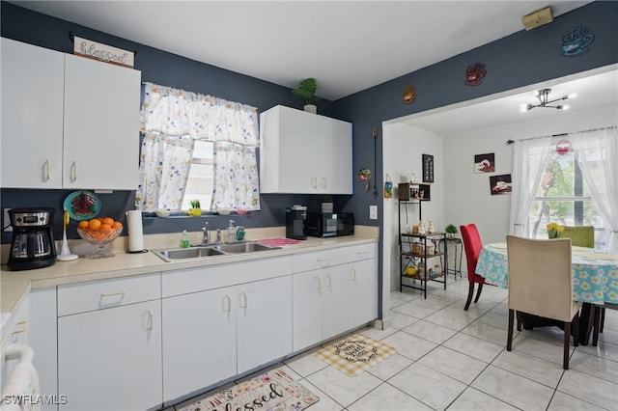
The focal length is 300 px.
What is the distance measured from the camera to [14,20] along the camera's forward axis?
1876 millimetres

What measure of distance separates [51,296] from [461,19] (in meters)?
2.87

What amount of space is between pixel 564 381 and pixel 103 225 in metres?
3.35

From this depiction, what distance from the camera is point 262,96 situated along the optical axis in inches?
118

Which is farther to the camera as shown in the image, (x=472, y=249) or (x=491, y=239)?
(x=491, y=239)

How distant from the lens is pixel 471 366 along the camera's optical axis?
2.37 metres

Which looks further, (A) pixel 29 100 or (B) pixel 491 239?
(B) pixel 491 239

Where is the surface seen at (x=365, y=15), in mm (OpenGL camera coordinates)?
(367, 1232, -1965)

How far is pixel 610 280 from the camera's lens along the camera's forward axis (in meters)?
2.35

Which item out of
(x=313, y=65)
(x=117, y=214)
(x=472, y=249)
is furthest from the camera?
(x=472, y=249)

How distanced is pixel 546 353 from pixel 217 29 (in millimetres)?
3663

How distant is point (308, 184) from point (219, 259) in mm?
1265

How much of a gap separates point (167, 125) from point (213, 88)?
1.83 ft

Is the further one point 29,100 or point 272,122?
point 272,122

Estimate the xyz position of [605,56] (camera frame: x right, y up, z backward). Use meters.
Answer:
(1.75, 0.88, -1.79)

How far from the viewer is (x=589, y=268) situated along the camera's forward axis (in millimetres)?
2398

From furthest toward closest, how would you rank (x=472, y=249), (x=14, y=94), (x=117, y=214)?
(x=472, y=249), (x=117, y=214), (x=14, y=94)

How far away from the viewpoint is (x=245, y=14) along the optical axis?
1938 mm

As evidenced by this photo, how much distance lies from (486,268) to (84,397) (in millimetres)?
3428

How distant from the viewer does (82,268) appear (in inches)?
64.8

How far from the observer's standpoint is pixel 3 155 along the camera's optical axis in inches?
63.8

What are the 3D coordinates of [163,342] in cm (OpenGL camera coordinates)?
(-86, -81, -179)

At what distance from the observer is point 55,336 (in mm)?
1479
